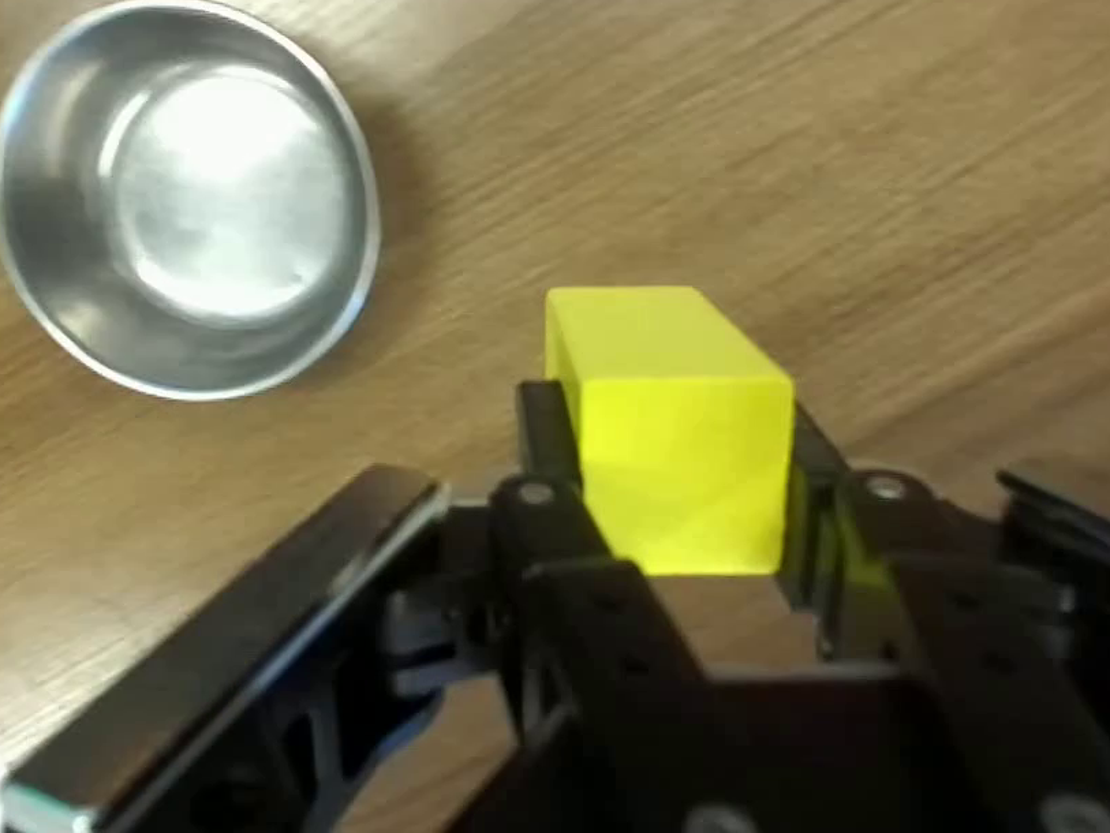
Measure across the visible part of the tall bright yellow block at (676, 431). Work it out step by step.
Real size ≈ 3.1 cm
Opposite edges: (575, 431), (793, 431)
Size in pixels = 793 - 575 = 218 px
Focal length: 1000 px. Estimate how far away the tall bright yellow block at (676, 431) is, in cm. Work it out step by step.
Depth = focal length · real size / size in pixels = 1000 · 3.1 / 218 = 14.2 cm
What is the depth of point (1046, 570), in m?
0.117
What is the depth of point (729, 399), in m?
0.144
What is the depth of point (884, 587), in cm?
10.3
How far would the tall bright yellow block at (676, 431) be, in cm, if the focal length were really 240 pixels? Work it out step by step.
Depth = focal length · real size / size in pixels = 240 · 3.1 / 218 = 3.4 cm
